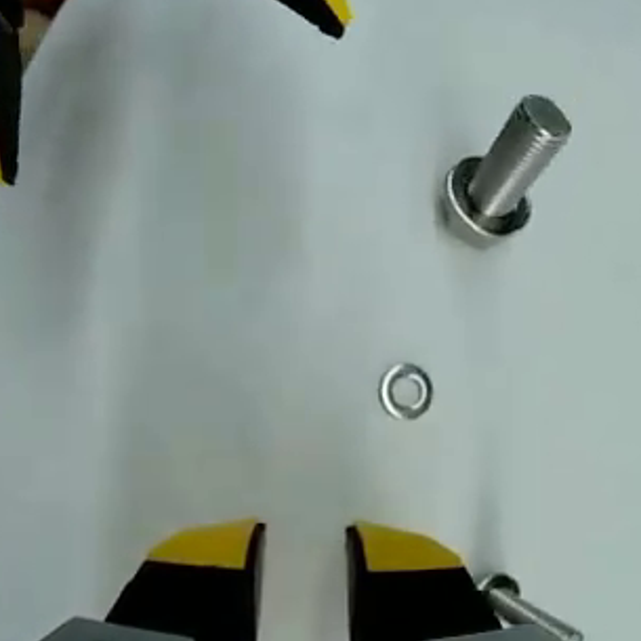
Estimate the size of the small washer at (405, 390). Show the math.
Physical size ≈ 1.9 cm
Opposite edges: (405, 364), (405, 419)
Size in pixels = 419 - 364 = 55 px
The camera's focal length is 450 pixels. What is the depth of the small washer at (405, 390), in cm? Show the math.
Depth = focal length × physical size / size in pixels = 450 × 1.9 / 55 = 15.5 cm
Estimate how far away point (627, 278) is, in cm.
16.4
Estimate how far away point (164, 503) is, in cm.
14.4
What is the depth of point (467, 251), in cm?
16.7
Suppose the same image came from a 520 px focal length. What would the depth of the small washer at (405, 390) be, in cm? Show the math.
Depth = focal length × physical size / size in pixels = 520 × 1.9 / 55 = 18.0 cm
